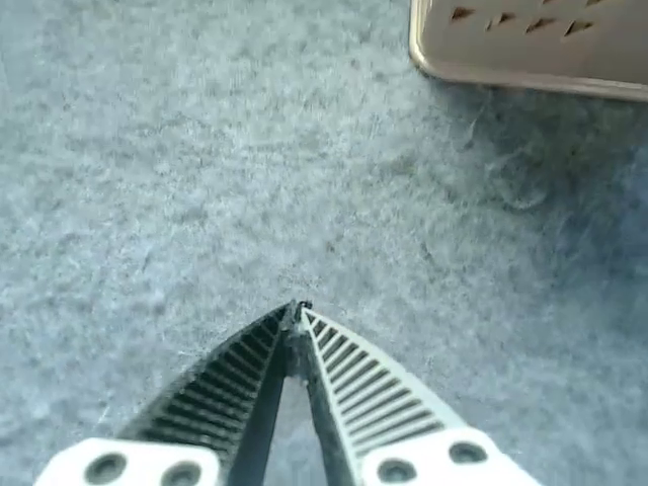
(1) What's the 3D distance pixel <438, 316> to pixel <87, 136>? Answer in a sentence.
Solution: That's roughly 15.8 cm.
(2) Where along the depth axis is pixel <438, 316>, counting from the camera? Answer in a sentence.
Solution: Pixel <438, 316> sits about 16.4 cm away.
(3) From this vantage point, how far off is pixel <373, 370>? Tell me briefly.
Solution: Maybe 10.0 cm.
